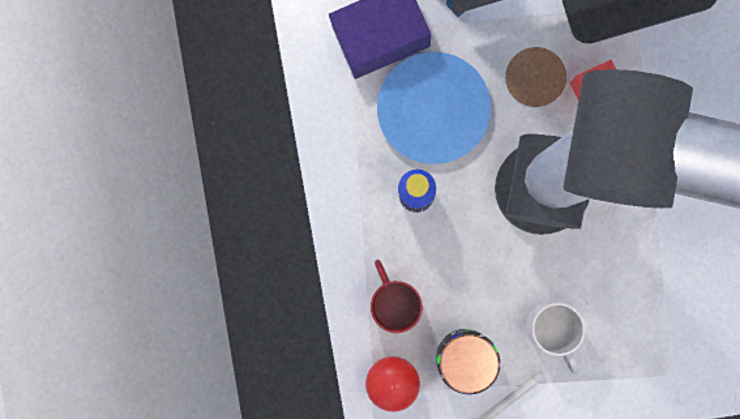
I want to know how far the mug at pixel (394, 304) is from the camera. About 1.53 m
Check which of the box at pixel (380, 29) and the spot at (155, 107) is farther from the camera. The spot at (155, 107)
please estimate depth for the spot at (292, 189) About 2.31 m
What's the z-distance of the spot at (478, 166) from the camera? About 1.54 m
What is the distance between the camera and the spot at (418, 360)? About 1.53 m
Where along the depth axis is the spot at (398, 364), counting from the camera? About 1.47 m
